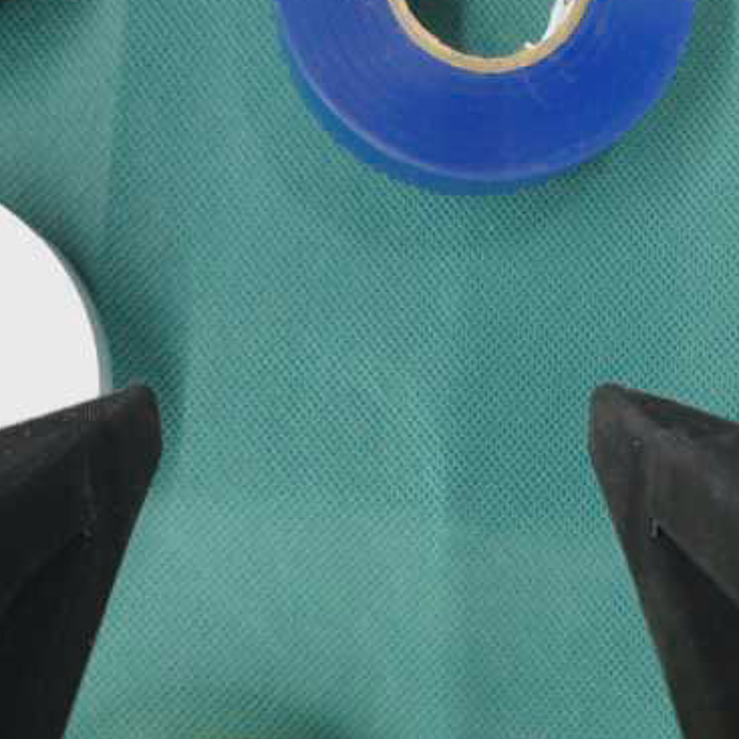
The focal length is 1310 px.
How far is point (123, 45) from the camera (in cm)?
23.7
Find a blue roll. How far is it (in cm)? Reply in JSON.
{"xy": [452, 119], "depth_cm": 22.4}
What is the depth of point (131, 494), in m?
0.148
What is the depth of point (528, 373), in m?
0.243
